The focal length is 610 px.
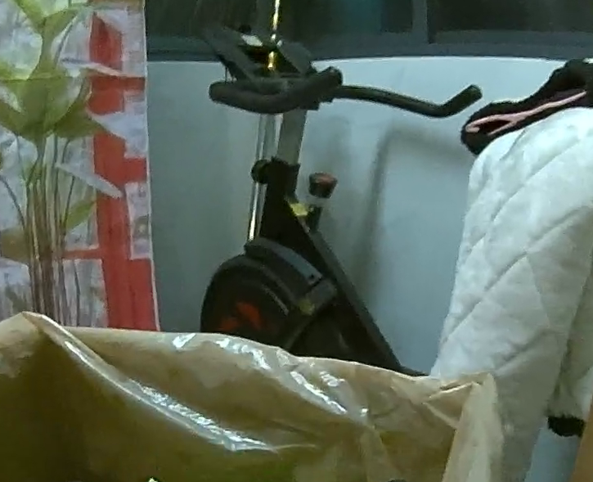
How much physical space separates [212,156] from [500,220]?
107.8 centimetres

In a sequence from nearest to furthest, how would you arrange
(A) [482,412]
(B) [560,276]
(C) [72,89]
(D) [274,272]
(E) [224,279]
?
(A) [482,412] → (B) [560,276] → (C) [72,89] → (D) [274,272] → (E) [224,279]

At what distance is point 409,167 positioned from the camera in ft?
4.62

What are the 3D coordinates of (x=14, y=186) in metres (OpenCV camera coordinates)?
(-0.482, -0.107, 0.973)

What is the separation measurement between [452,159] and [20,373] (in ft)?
3.66

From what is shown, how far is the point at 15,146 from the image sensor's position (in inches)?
38.03

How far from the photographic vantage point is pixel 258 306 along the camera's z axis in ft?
4.36

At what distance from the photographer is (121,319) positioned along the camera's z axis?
3.763 feet

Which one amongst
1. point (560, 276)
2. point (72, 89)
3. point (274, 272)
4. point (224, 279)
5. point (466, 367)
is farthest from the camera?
point (224, 279)

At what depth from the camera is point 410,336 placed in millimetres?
1434

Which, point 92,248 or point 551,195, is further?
point 92,248

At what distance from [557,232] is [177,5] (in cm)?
136.7

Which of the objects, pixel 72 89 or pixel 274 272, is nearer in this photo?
pixel 72 89

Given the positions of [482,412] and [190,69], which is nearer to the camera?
[482,412]

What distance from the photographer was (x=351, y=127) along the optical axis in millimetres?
1528

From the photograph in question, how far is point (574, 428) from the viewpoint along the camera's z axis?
688 mm

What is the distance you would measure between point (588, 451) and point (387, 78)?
43.42 inches

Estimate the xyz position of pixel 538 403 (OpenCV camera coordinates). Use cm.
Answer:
(29.5, 18.4, 67.4)

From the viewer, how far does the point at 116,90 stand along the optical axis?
1073 mm

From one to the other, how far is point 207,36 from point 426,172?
1.856ft

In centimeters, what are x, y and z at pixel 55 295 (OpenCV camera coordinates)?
(-44.0, 9.0, 105.0)

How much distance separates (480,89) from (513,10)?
0.26 metres

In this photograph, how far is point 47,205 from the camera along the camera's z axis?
3.346 ft
